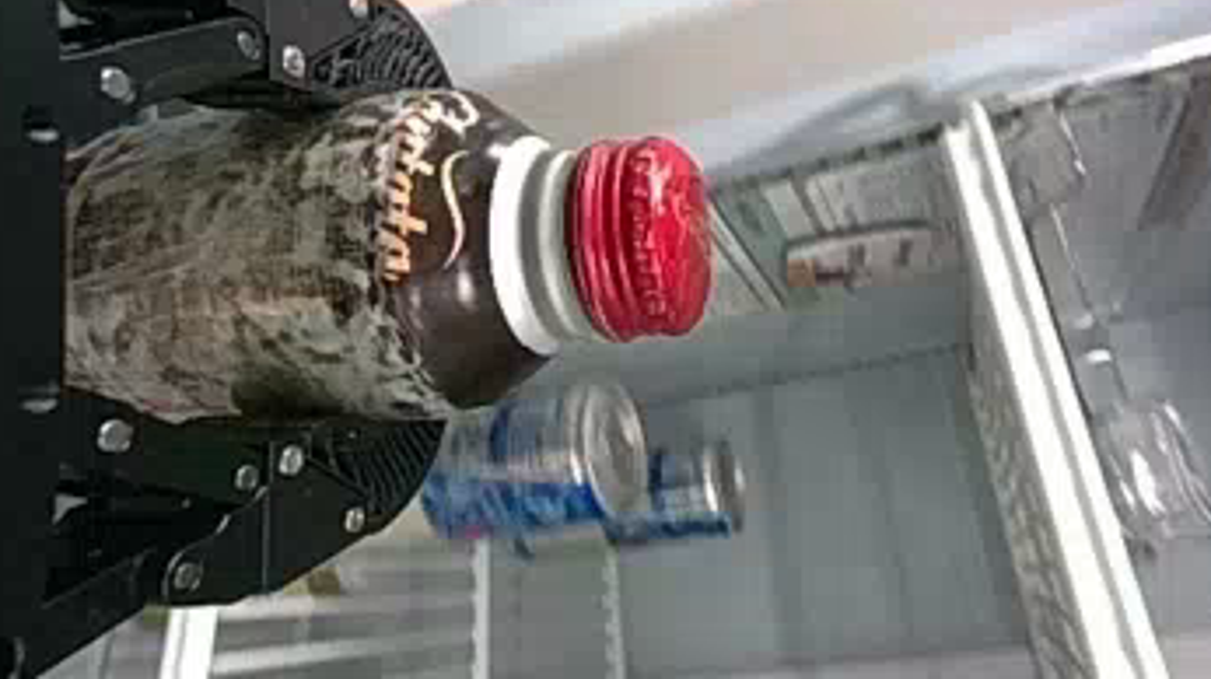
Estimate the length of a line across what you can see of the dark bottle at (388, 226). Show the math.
Real size ≈ 6.0 cm
Opposite edges: (388, 96), (388, 414)
Size in the image = 414 − 96 = 318 px
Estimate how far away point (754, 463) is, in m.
0.56
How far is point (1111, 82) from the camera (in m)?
0.26
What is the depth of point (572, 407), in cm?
27.0
